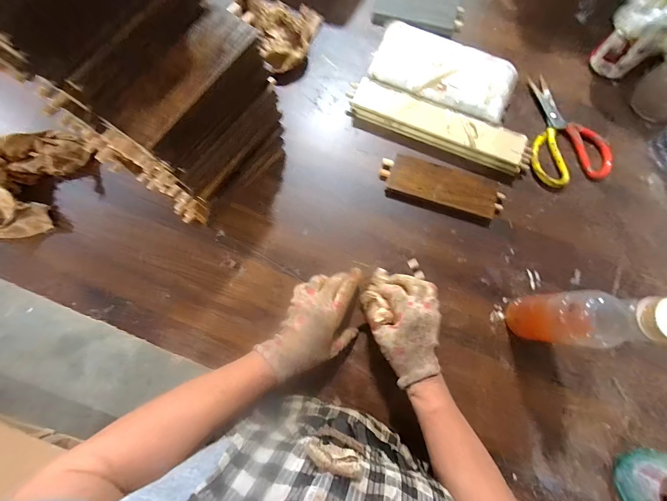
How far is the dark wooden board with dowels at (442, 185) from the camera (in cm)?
49.0
